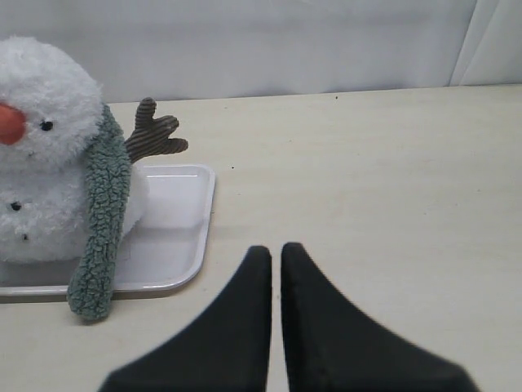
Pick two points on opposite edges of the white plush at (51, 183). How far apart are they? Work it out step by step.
Real size ≈ 17.0 cm
Endpoints: (51, 46), (51, 260)
Size in pixels = 260 − 46 = 214 px
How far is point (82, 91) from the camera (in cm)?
30.4
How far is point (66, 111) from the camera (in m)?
0.29
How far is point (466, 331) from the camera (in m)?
0.30
